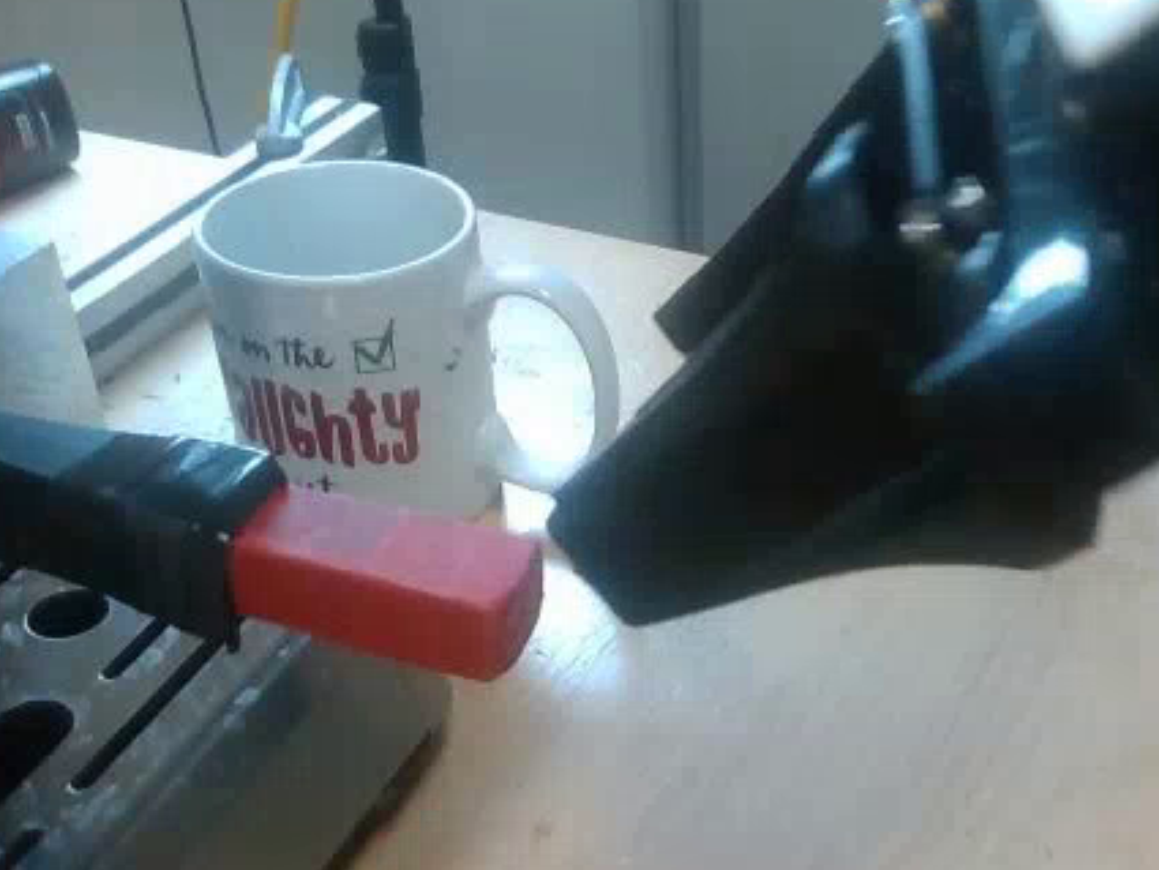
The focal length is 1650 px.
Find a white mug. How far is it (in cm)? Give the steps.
Pixel: (350, 287)
Endpoints: (223, 378), (582, 294)
Apparent size = sqrt((582 - 223)^2 + (378 - 294)^2) = 369 px
Actual size ≈ 10.8 cm
Depth = focal length * actual size / apparent size = 1650 * 10.8 / 369 = 48.3 cm
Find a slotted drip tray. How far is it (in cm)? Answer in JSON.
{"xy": [102, 778], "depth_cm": 35.7}
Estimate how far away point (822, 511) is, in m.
0.227
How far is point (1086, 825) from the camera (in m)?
0.431
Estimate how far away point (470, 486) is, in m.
0.518
